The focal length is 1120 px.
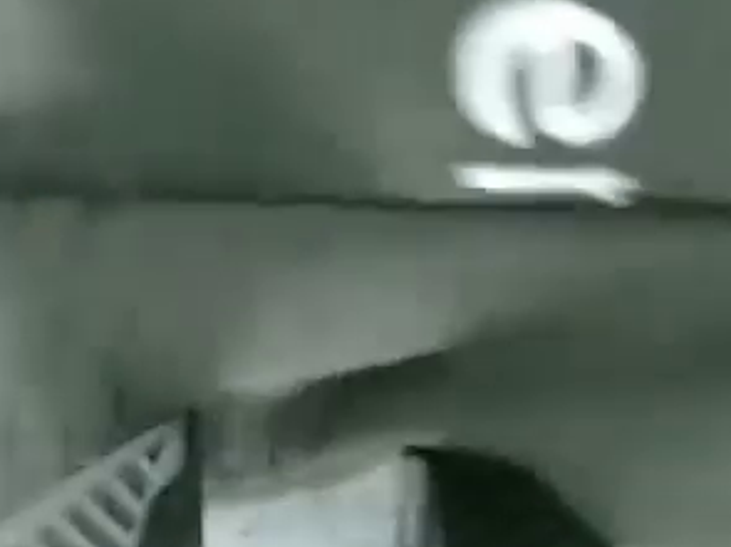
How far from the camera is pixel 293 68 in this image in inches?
4.74

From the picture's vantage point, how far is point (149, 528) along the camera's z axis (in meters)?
0.107

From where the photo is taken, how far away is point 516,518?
11.1cm

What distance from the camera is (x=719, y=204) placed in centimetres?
13.6

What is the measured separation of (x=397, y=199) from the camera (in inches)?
5.17

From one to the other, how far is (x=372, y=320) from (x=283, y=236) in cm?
1.4

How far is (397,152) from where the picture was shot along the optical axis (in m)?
0.129

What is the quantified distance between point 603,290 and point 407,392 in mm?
25

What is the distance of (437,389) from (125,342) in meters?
0.037

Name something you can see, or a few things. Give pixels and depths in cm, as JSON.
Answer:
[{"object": "green shirt", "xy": [320, 45], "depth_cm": 11.9}]

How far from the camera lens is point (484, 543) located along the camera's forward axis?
0.351 ft

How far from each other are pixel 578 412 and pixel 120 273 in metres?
0.055

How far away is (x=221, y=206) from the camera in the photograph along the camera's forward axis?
12.6 centimetres

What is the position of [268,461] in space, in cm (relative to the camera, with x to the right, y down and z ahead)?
(-1.2, 2.3, 13.5)

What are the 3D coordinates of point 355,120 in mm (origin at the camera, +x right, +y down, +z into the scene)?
(-1, -17, 126)
